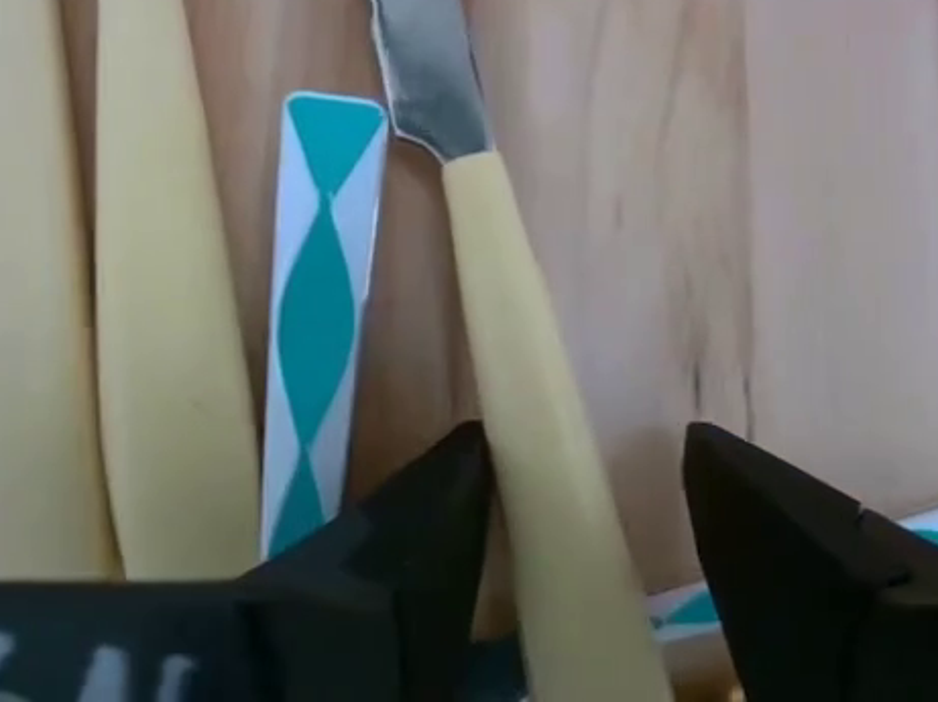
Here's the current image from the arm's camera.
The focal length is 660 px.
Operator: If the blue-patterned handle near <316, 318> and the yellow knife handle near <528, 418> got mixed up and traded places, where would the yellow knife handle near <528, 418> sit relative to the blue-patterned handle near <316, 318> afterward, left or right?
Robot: left
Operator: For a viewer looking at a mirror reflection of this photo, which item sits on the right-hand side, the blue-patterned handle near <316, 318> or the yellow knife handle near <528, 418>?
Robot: the blue-patterned handle
